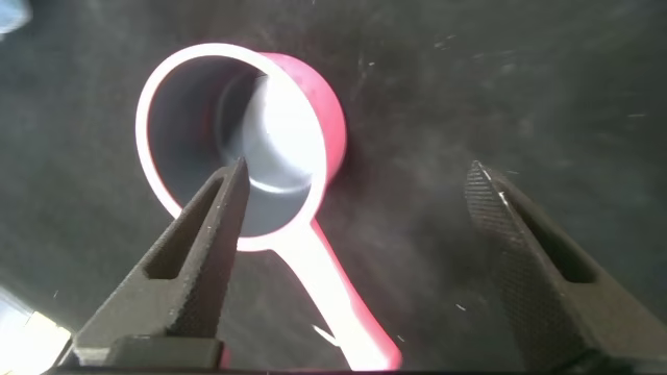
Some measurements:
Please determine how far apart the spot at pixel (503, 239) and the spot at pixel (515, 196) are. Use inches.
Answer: approx. 0.6in
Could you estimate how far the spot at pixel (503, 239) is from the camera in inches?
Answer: approx. 4.1in
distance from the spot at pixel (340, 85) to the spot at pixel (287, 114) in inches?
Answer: approx. 1.3in
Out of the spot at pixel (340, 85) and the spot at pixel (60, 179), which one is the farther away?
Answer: the spot at pixel (60, 179)
